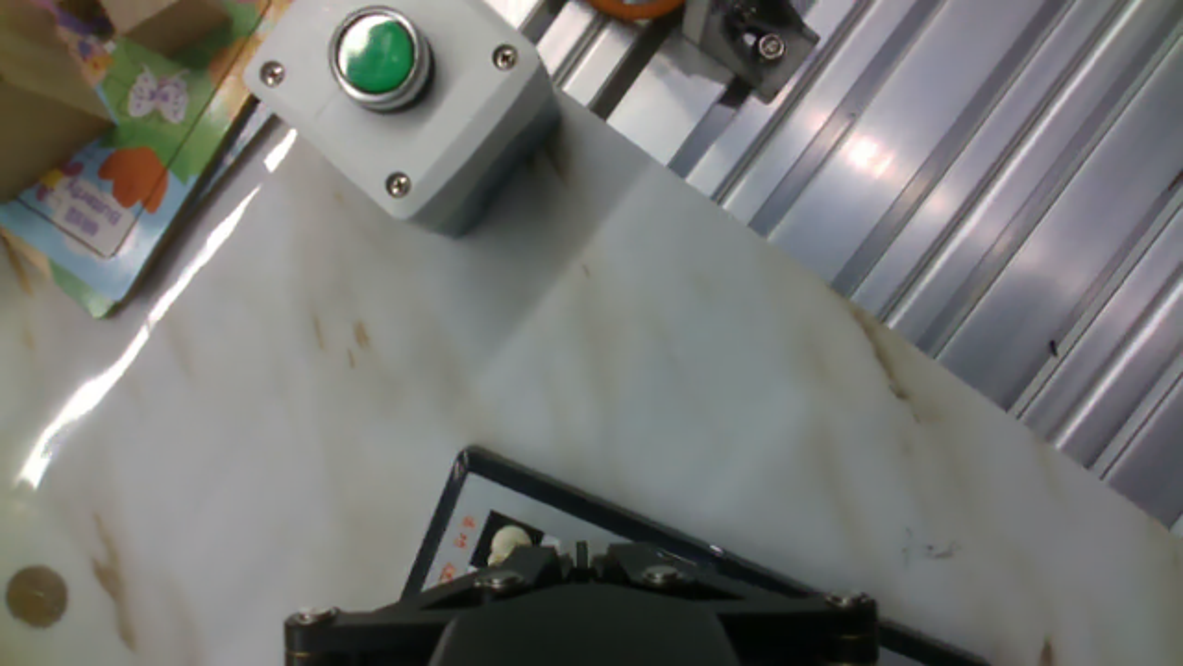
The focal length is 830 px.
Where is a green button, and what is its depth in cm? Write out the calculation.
Pixel: (376, 56)
Edges: (339, 54), (413, 54)
Size in the image = 413 - 339 = 74 px
Physical size ≈ 2.2 cm
Distance = focal length * physical size / size in the image = 830 * 2.2 / 74 = 24.7 cm
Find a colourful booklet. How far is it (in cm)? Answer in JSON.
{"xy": [87, 222], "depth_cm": 32.9}
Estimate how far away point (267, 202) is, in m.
0.337
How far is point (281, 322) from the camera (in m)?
0.338
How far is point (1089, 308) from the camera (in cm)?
32.5
